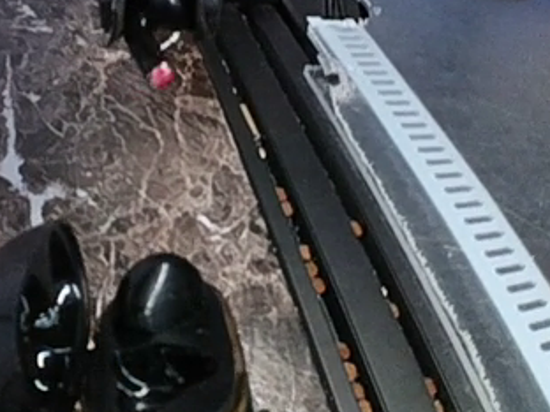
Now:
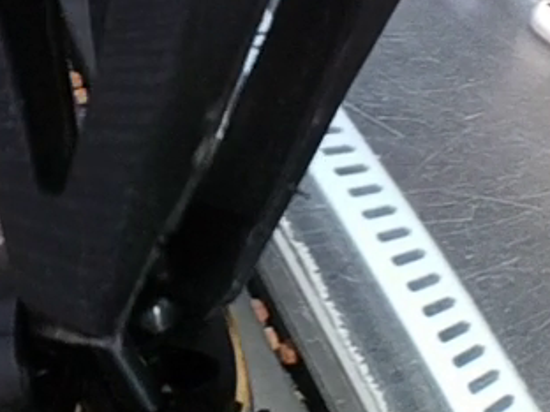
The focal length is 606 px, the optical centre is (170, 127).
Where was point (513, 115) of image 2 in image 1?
out of view
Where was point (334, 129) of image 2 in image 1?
[496, 233]
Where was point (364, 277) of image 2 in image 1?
[516, 360]
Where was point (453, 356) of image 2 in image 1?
out of view
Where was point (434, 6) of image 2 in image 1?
out of view
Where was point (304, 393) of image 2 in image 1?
out of view
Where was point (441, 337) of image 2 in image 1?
out of view
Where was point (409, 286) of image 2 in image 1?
out of view
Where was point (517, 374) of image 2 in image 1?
out of view
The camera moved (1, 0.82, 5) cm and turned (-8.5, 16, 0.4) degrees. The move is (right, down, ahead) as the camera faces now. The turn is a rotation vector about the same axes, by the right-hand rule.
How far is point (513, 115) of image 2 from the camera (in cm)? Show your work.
Match in image 1: out of view, so can't triangulate
Depth: about 31.0 cm
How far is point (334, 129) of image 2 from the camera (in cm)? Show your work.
Match in image 1: (496, 233)
Lens distortion: too large to triangulate
Depth: about 25.2 cm
